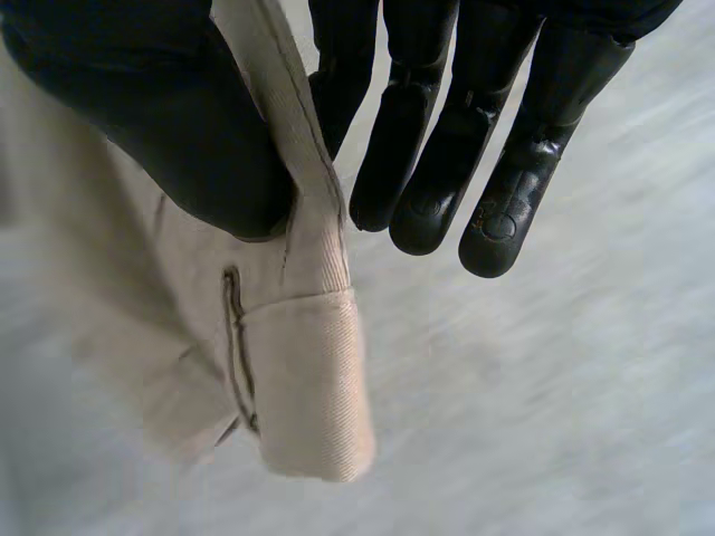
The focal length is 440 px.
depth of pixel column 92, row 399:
50 cm
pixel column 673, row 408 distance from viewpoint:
54 cm
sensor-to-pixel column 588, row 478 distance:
52 cm
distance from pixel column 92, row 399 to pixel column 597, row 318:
62 cm
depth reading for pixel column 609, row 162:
62 cm
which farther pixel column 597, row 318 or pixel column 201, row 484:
pixel column 597, row 318
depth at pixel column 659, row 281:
58 cm
